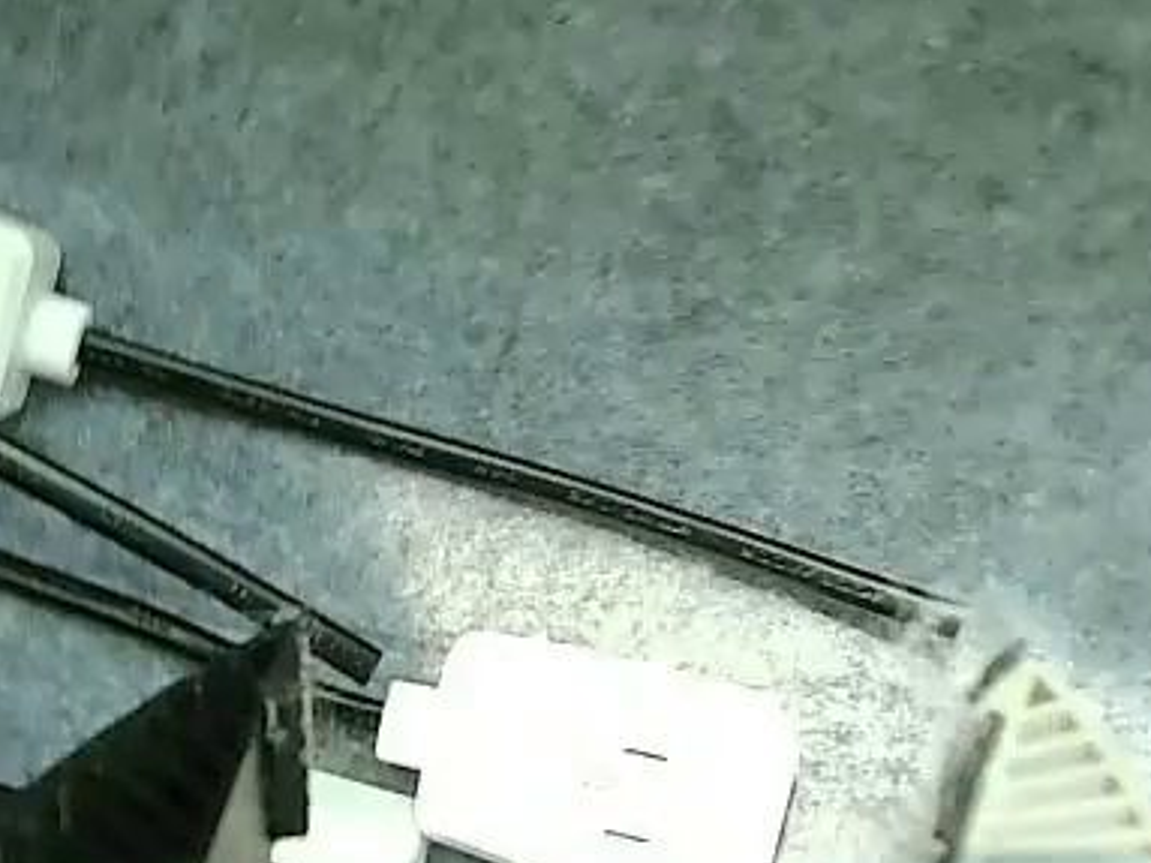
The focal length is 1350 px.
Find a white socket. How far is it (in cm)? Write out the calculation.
Location: (605, 774)
Endpoints: (382, 714), (785, 821)
Size in pixels = sqrt((785 - 382)^2 + (821 - 714)^2) = 417 px
Real size ≈ 6.2 cm
Distance from the camera = focal length * real size / size in pixels = 1350 * 6.2 / 417 = 20.1 cm
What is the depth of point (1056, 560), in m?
0.200
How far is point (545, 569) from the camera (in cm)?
20.7
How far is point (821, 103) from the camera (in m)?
0.193
